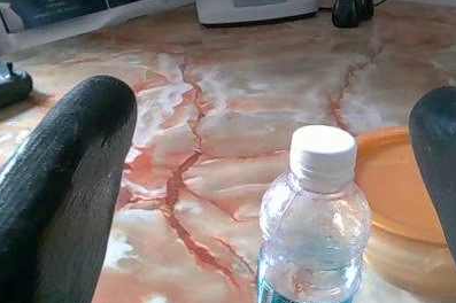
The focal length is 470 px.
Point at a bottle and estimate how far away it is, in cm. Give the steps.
Position in the image: (311, 256)
Edges: (260, 242), (366, 250)
Apparent size = sqrt((366 - 260)^2 + (250 - 242)^2) = 106 px
Actual size: about 4.8 cm
Depth = focal length * actual size / apparent size = 470 * 4.8 / 106 = 21.3 cm
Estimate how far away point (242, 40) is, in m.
0.787
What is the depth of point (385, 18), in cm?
82.8
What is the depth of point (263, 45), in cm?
75.0
